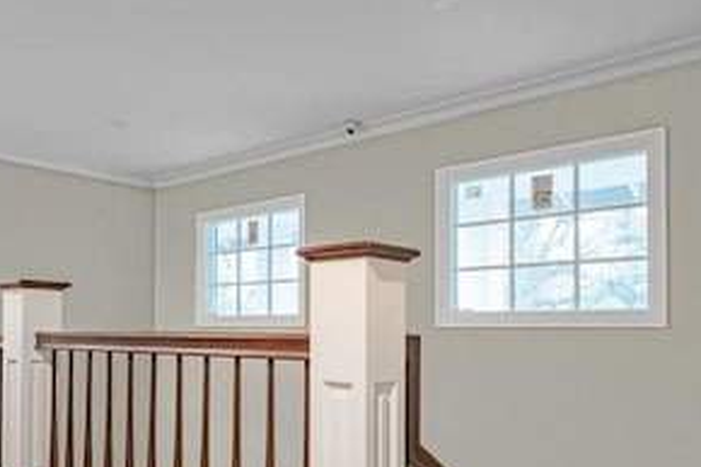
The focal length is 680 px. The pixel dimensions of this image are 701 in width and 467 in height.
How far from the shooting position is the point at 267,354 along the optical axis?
55.8 inches

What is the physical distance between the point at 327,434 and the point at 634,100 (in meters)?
2.79

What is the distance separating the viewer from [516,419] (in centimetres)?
357

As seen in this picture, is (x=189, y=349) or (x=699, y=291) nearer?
(x=189, y=349)

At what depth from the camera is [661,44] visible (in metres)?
3.28

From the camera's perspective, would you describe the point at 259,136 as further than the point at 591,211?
Yes

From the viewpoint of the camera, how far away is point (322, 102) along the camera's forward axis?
4.11m

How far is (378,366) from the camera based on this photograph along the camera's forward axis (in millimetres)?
1263

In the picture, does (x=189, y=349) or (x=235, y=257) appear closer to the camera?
(x=189, y=349)

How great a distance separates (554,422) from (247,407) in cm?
237

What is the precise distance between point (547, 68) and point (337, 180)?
1.60 metres

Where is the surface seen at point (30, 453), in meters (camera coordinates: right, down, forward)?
(-1.01, 0.70, 2.02)

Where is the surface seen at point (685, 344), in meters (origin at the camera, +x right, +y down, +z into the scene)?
(1.53, 0.53, 3.12)

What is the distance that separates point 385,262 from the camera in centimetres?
130

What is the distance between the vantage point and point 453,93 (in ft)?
12.8

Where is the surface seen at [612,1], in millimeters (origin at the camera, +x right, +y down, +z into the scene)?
(1047, -910, 2899)

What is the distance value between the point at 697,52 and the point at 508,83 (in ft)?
2.90

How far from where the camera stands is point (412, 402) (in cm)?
137

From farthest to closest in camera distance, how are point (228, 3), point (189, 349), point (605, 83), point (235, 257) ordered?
point (235, 257), point (605, 83), point (228, 3), point (189, 349)

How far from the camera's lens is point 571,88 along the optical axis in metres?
3.65

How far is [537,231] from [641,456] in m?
1.27

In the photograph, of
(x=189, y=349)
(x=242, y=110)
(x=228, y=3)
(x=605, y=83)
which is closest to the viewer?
(x=189, y=349)

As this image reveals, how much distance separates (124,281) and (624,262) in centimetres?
405
